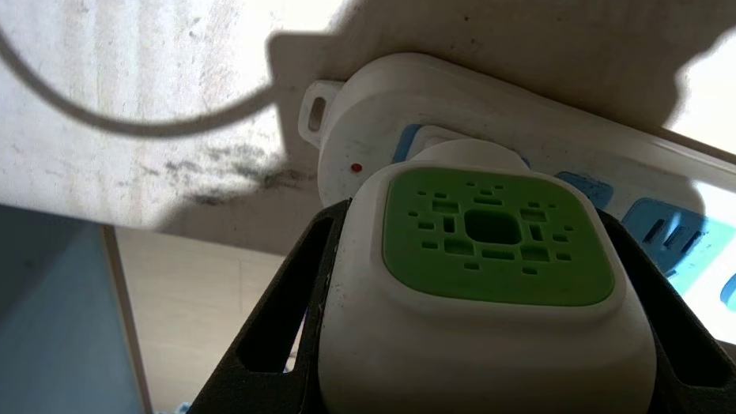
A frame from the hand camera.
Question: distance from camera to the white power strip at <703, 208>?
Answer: The camera is separated from the white power strip at <703, 208> by 13.6 cm.

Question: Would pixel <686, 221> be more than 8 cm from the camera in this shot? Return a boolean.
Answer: True

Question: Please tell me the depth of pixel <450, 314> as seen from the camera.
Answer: From the viewpoint of this photo, pixel <450, 314> is 7.0 cm away.

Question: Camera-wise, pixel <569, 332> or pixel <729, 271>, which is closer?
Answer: Pixel <569, 332> and pixel <729, 271> differ in depth, and the closer of them is pixel <569, 332>.

